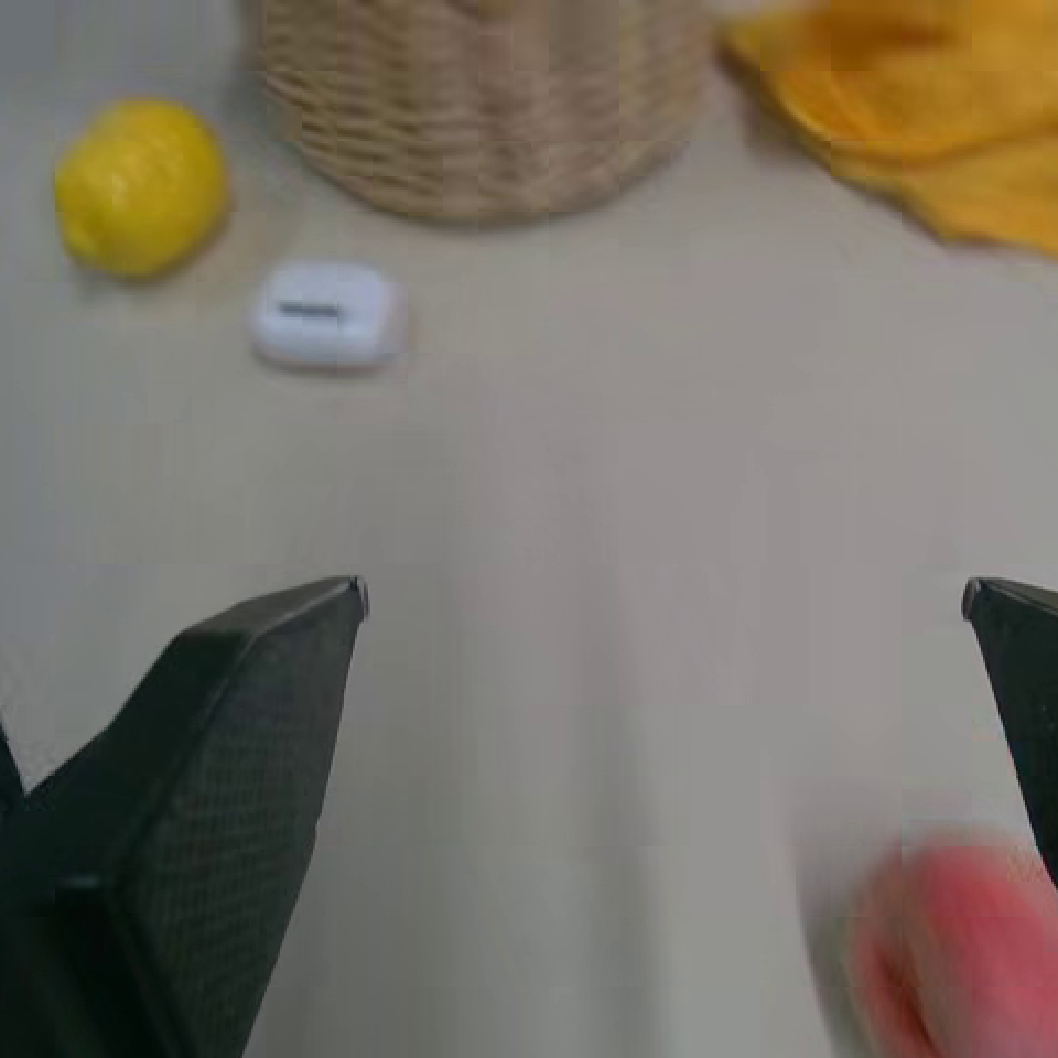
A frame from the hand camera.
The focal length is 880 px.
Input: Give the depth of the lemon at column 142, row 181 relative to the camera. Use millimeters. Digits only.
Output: 296
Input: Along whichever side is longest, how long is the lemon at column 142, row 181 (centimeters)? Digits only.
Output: 6.8
